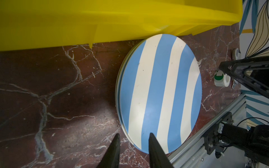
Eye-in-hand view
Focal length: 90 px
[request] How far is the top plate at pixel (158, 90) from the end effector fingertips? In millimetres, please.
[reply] The top plate at pixel (158, 90) is 96 mm away.
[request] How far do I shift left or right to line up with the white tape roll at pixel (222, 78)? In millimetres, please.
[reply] Roughly 294 mm to the right.
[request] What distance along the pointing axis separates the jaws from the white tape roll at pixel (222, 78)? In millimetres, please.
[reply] About 220 mm along the axis.
